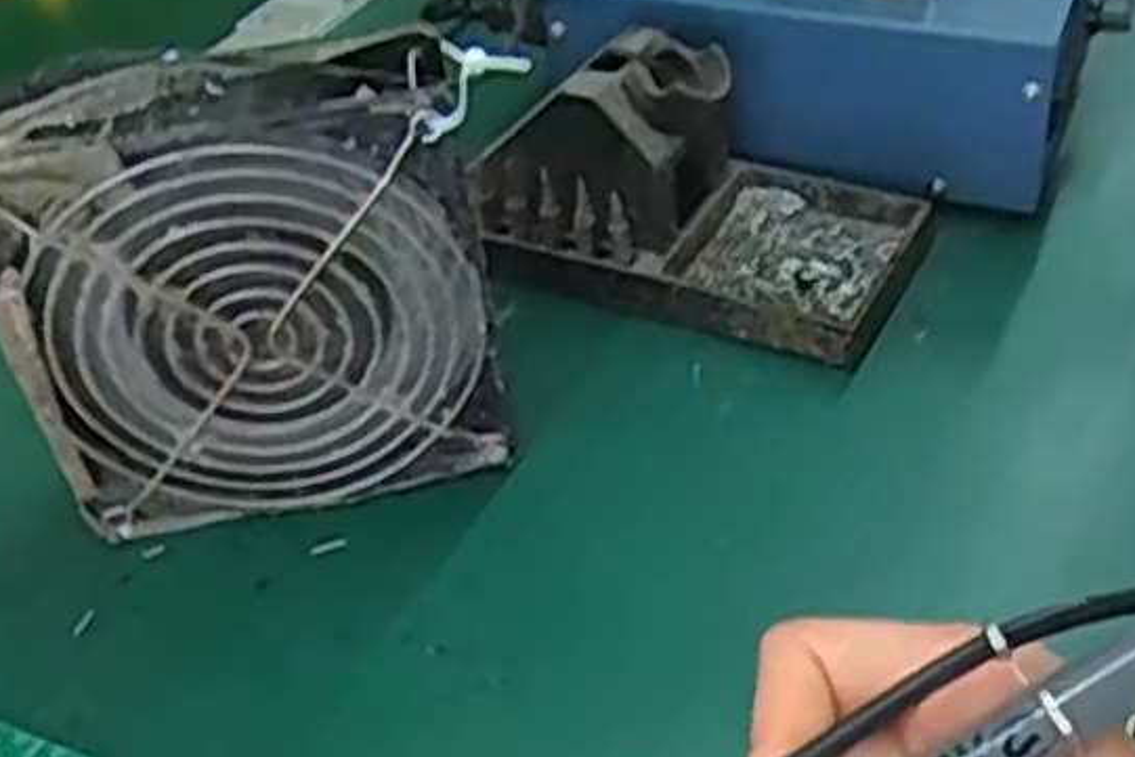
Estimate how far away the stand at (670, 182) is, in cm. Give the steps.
Endpoints: (502, 133), (925, 253)
Actual size ≈ 14.1 cm
Size in the image = sqrt((925 - 502)^2 + (253 - 133)^2) = 440 px
Focal length ≈ 1430 px
Depth = focal length * actual size / size in the image = 1430 * 14.1 / 440 = 45.8 cm
